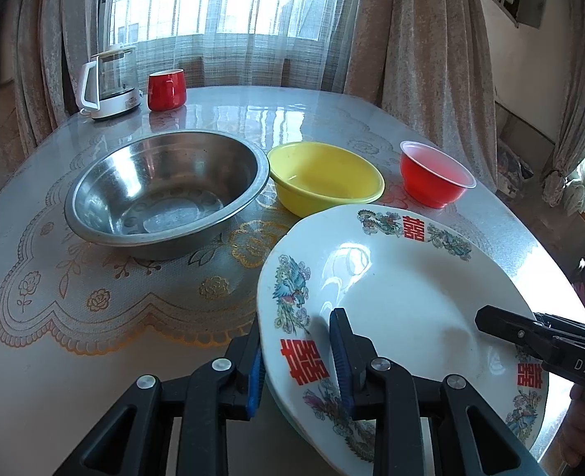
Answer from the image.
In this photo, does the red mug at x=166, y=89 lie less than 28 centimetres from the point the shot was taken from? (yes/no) No
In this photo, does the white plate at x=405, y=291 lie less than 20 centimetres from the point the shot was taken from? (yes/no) Yes
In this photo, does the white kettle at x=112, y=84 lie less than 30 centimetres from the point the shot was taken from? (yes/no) No
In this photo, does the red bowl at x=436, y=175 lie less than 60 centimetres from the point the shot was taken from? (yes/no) Yes
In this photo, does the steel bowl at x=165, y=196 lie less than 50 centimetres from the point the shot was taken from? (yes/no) Yes
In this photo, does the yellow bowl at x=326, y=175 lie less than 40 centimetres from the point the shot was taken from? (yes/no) Yes
